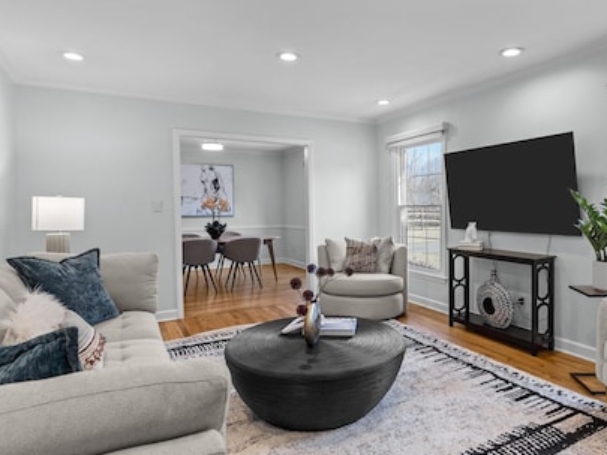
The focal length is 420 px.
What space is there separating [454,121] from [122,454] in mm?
4116

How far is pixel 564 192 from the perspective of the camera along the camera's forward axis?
306 cm

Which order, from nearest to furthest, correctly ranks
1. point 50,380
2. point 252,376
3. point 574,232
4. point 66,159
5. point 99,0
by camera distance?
1. point 50,380
2. point 252,376
3. point 99,0
4. point 574,232
5. point 66,159

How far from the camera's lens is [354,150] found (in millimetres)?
5486

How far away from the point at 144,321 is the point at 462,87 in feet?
11.4

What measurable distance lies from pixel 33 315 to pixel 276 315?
3115 mm

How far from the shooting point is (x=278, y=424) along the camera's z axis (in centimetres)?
222

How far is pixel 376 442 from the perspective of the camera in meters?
2.05

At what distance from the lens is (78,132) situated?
14.2 ft

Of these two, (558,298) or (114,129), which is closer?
(558,298)

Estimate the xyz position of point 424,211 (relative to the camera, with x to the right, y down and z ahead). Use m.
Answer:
(1.46, -0.19, 4.80)

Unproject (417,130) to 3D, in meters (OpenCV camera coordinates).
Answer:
(1.34, -1.12, 4.66)

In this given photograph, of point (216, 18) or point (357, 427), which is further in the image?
point (216, 18)

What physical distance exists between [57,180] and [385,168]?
3.55 m

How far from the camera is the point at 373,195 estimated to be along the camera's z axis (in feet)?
18.4

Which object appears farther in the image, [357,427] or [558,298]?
[558,298]

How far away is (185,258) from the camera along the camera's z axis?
19.6 ft

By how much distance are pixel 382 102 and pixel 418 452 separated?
373 centimetres

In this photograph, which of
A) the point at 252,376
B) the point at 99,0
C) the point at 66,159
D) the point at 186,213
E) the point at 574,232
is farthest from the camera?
the point at 186,213

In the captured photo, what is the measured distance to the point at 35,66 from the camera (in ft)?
12.4

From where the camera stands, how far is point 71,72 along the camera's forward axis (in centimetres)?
390

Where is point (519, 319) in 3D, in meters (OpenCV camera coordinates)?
(1.96, 0.83, 3.55)

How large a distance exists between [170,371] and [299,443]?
4.13 ft
